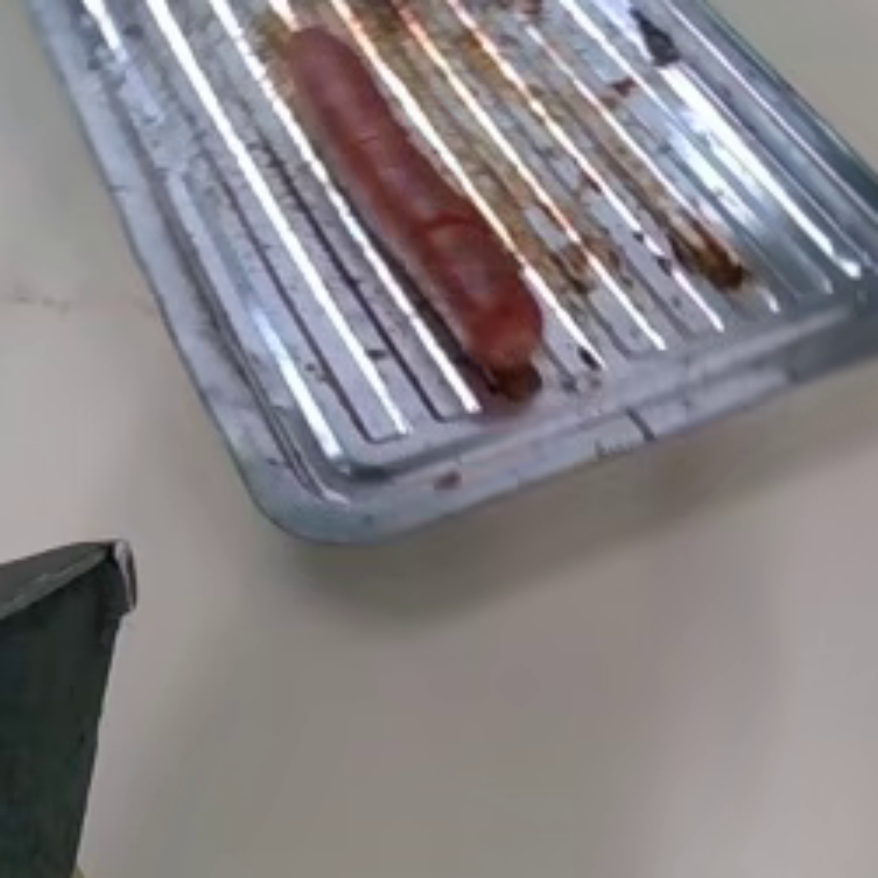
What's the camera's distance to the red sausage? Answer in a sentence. Its depth is about 26.2 centimeters.
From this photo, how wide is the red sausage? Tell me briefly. Around 1.7 centimeters, I'd say.
